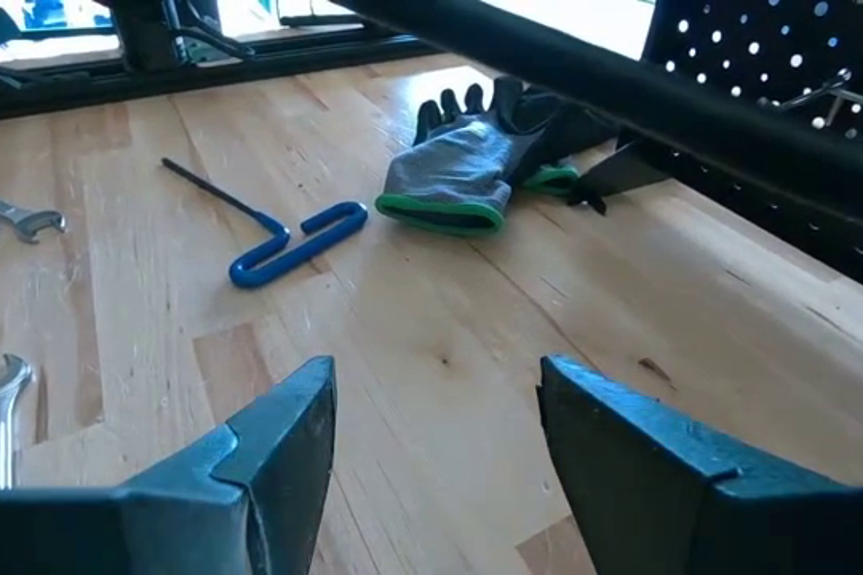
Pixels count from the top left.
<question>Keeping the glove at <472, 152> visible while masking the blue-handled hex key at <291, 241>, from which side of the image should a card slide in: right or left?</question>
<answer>Left</answer>
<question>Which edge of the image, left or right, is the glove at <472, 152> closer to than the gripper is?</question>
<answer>Right</answer>
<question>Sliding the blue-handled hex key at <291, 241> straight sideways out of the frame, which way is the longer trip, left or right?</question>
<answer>Right</answer>
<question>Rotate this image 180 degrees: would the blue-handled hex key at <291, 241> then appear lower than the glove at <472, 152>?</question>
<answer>No</answer>
